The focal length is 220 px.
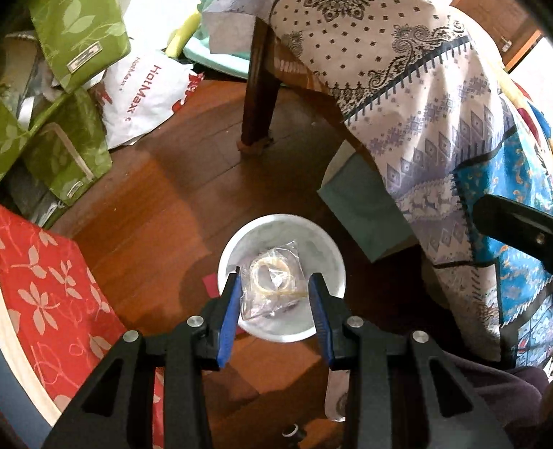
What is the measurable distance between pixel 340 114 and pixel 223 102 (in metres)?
0.527

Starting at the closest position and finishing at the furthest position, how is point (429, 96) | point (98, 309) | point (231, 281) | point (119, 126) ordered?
point (231, 281)
point (429, 96)
point (98, 309)
point (119, 126)

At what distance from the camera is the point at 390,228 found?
44.8 cm

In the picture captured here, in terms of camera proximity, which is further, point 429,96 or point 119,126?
point 119,126

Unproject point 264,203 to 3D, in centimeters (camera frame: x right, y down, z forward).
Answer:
(-3.0, -5.0, 54.2)

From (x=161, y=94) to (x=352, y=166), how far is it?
533 mm

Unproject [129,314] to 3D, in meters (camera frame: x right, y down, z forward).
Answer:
(-0.342, 0.208, 0.400)

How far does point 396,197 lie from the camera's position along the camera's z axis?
220 millimetres

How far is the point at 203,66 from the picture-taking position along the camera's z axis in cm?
60.2

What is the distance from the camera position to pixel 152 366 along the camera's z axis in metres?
0.062

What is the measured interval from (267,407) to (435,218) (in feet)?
1.732

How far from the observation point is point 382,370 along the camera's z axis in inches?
1.99

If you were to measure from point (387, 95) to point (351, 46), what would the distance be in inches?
3.02

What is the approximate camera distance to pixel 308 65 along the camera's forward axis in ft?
0.727

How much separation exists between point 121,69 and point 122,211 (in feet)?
1.253

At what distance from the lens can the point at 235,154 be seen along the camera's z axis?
56.7cm

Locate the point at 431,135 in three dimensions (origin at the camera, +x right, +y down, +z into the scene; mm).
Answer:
(147, -85, 161)

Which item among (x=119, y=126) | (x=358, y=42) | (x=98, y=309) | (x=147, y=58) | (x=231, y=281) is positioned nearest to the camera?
(x=231, y=281)

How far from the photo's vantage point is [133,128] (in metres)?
0.484

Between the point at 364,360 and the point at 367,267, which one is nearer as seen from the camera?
the point at 364,360

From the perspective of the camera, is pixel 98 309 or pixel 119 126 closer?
pixel 98 309

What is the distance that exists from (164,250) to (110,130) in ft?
1.245

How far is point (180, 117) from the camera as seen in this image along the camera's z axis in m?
0.572
